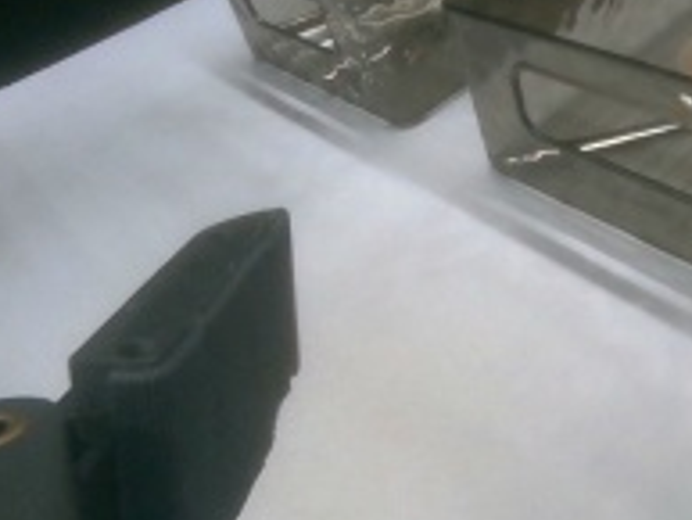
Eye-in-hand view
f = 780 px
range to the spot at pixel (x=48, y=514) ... 2.3 in
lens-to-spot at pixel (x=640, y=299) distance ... 9.7 in
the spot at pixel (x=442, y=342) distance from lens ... 10.3 in
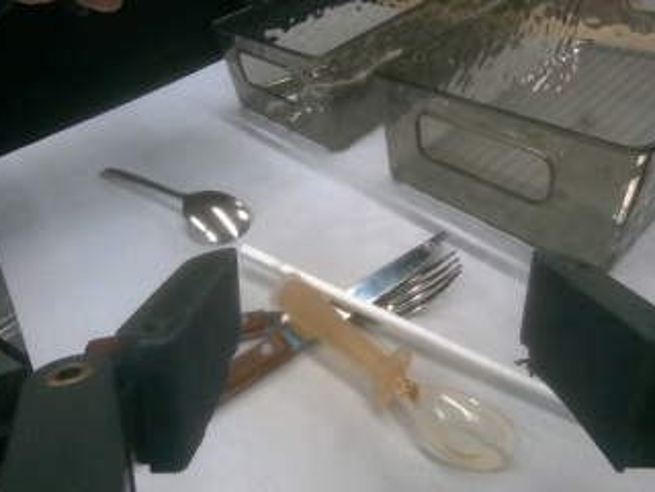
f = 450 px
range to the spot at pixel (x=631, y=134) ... 11.5 in
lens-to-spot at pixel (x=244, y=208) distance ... 12.4 in
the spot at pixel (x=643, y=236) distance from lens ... 9.2 in
